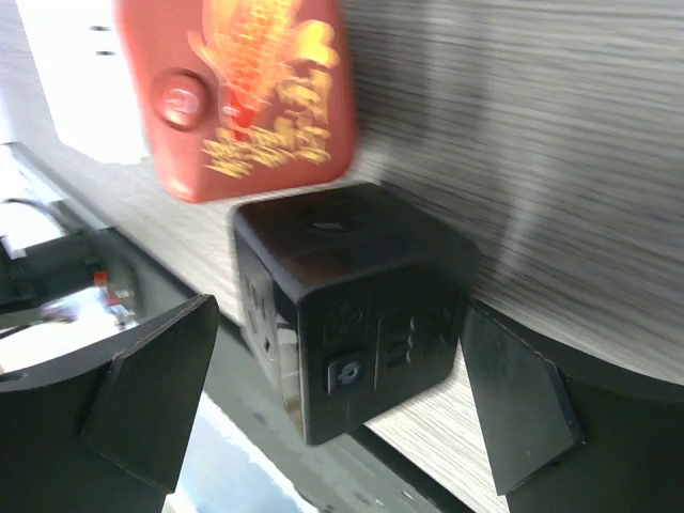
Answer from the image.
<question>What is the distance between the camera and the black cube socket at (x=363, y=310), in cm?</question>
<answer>10.6</answer>
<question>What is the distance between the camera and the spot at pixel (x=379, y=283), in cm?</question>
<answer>10.6</answer>
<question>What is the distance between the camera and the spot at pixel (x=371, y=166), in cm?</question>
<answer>16.4</answer>
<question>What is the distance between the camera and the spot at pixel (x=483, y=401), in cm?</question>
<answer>12.3</answer>
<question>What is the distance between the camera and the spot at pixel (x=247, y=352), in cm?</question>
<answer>30.1</answer>
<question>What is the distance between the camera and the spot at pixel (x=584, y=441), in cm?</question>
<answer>7.2</answer>
